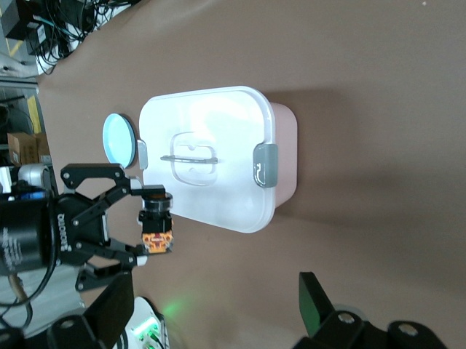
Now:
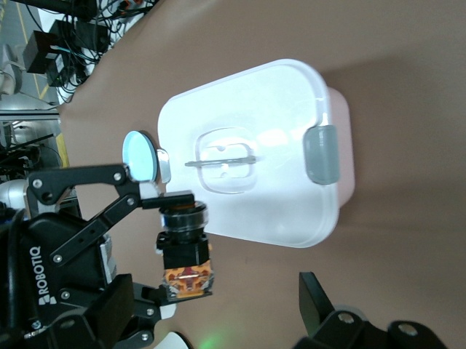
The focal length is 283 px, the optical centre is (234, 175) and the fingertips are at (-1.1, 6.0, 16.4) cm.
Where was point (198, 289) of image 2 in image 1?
[163, 248]
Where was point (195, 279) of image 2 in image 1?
[161, 242]
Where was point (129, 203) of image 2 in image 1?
[123, 191]
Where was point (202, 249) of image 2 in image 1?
[167, 223]
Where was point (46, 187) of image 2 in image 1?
[71, 178]
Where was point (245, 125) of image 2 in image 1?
[211, 132]
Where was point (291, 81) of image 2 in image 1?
[247, 105]
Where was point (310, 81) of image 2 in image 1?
[261, 108]
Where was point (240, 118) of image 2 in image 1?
[208, 127]
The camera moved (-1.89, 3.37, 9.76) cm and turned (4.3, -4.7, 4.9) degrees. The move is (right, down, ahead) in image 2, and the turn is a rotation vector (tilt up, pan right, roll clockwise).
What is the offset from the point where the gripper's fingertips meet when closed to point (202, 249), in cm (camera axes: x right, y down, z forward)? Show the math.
Same point in image 1: (167, 223)
Lens distortion: small
With the camera's turn undone = (167, 223) rotated by (-4.3, 4.7, -4.9) degrees = (195, 249)
Disparity in x = 195 - 202 = -7 px, too small to triangulate
Depth by eye ~ 20.0 cm
Right of the camera = (x - centre x) * depth / focal length = (202 - 234) * 20.0 / 283 = -2.3 cm
Down from the camera = (y - centre y) * depth / focal length = (249 - 175) * 20.0 / 283 = 5.2 cm
From the fingertips = (right, down, depth) - fingertips = (-2.3, 5.2, 20.0) - (-1.1, 6.0, 16.4) = (-1.2, -0.8, 3.6) cm
If I closed now, would that point be between the fingertips? no
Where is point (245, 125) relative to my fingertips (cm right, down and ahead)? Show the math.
Same point in image 1: (211, 132)
Lens distortion: small
With the camera's turn undone = (211, 132) rotated by (-4.3, 4.7, -4.9) degrees = (232, 155)
Disparity in y = 155 - 125 = 30 px
Pixels from centre = 155 - 175 = -20 px
Depth = (focal length * move down - pixels from centre * move ahead) / disparity = (283 * 3.37 - (-20) * 9.76) / 30 = (953.71 - (-195.2)) / 30 = 1148.91 / 30 = 38.3 cm
Right of the camera = (x - centre x) * depth / focal length = (245 - 234) * 38.3 / 283 = 1.5 cm
Down from the camera = (y - centre y) * depth / focal length = (125 - 175) * 38.3 / 283 = -6.8 cm
From the fingertips = (right, down, depth) - fingertips = (1.5, -6.8, 38.3) - (-1.1, 6.0, 16.4) = (2.6, -12.8, 21.9) cm
If I closed now, would that point be between the fingertips? no
